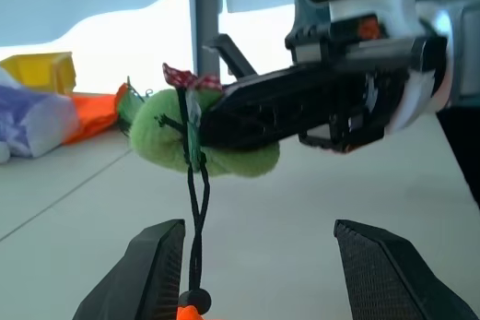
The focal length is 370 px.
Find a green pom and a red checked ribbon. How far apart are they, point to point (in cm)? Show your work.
Green pom: at (157, 143), depth ≈ 16.0 cm
Red checked ribbon: at (179, 78), depth ≈ 15.0 cm
Gap across the image ≈ 2.7 cm
Depth gap = 16.0 − 15.0 = 1.0 cm
Total distance = √(gap across the image² + depth gap²) = √(2.7² + 1.0²) = 2.9 cm
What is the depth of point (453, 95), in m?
0.21
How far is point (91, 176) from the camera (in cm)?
43.3
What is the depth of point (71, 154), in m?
0.49
